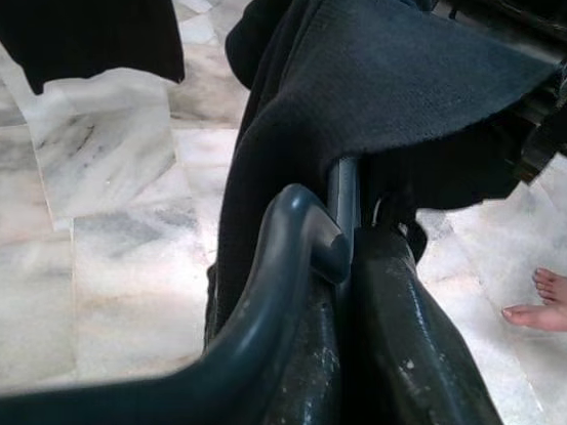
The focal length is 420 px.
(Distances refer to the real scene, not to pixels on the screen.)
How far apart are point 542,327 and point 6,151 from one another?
127.8 cm

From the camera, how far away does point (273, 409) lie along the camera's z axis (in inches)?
2.69

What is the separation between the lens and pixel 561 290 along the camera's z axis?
938 mm

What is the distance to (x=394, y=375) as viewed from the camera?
62 millimetres

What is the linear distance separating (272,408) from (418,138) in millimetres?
64

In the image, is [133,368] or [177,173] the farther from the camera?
[177,173]

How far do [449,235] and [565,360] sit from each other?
36.4 cm

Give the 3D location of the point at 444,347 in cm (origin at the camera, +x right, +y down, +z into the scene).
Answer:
(2.3, 2.0, 6.0)

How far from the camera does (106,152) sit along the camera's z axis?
3.473ft

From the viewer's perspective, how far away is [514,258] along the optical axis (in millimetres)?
1018

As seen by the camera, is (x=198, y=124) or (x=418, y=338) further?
(x=198, y=124)

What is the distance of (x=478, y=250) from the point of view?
3.344ft

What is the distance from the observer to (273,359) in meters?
0.069

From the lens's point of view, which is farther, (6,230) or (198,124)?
(198,124)

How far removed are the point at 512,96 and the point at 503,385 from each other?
0.935 m

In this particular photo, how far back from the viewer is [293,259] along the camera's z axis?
6.6 cm

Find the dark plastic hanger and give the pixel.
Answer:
(345, 182)

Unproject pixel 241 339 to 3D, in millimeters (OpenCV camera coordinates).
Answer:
(-7, 21, 69)
